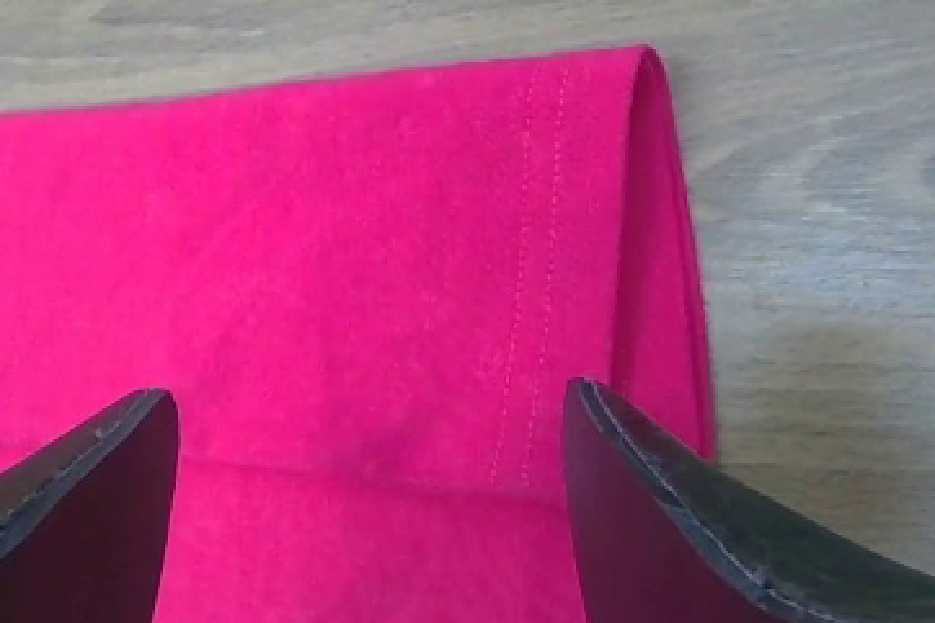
How far should the hand move laterally to line up with the red fabric at column 365, row 275, in cm?
Answer:
Left 0.3 cm
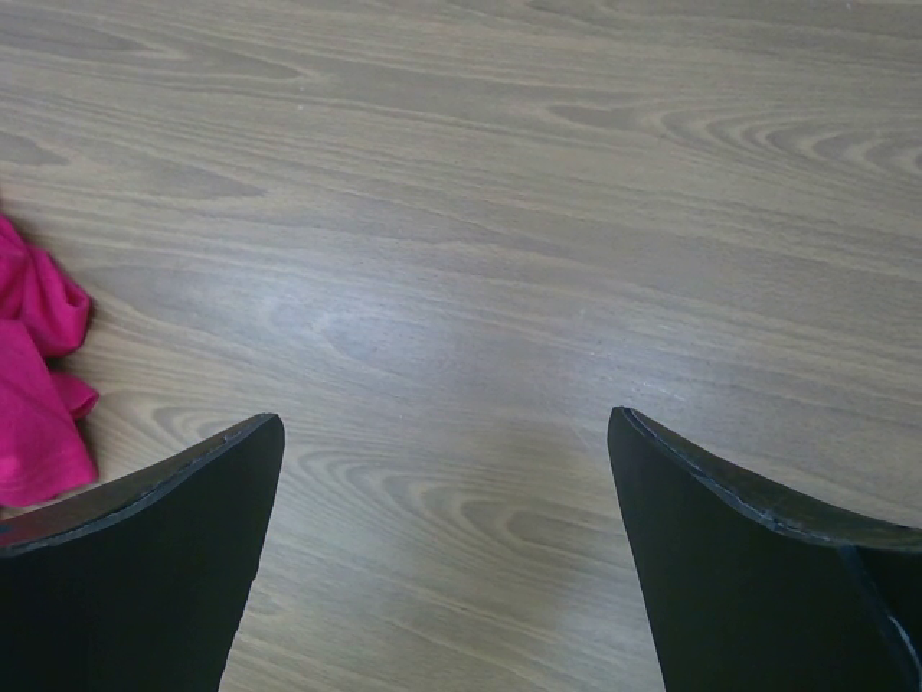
How far should the hand move laterally to line up with the red fabric at column 46, row 462, in cm?
Answer:
Left 21.0 cm
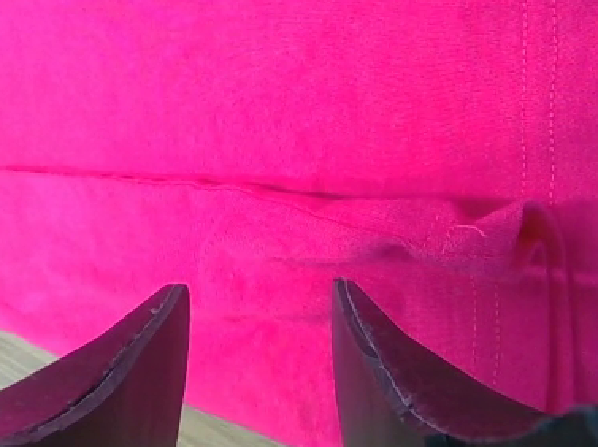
How far should the hand move laterally to line up with the red fabric at column 251, row 67, in cm?
Answer:
Left 0.4 cm
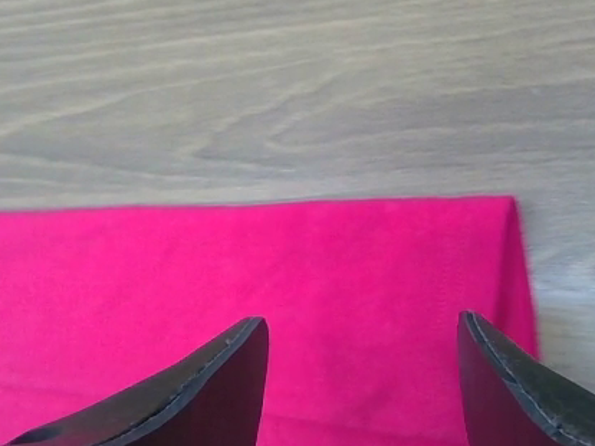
How far should the hand move laterally to line up with the red fabric at column 51, row 311, in cm?
Answer:
Left 15.4 cm
